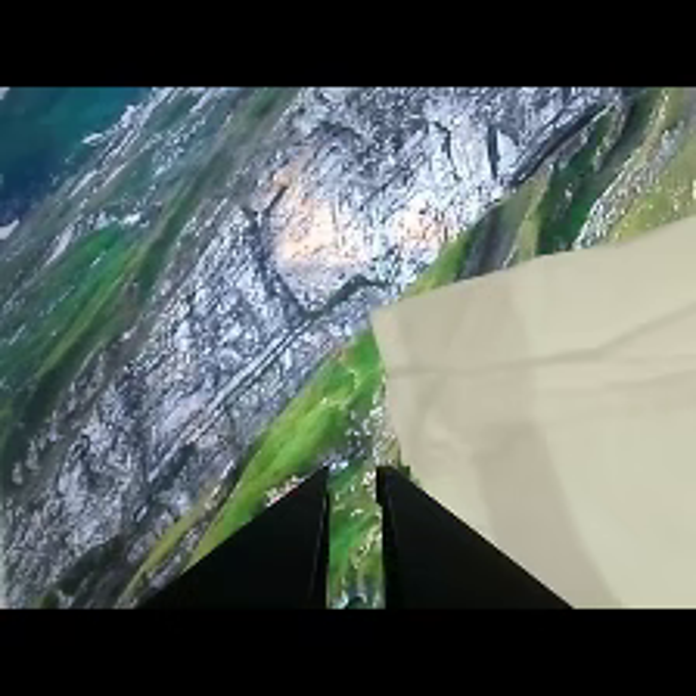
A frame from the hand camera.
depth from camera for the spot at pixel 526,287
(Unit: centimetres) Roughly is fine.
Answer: 44 cm.
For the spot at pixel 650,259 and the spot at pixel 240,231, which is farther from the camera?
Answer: The spot at pixel 240,231.
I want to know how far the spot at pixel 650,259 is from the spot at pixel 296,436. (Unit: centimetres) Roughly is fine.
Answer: 24 cm.
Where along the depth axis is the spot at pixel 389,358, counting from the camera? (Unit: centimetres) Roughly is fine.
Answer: 48 cm.
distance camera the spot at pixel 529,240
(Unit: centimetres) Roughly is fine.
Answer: 45 cm.
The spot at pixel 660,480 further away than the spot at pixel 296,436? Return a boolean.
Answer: False
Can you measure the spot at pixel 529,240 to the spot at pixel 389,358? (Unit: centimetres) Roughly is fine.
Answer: 11 cm.
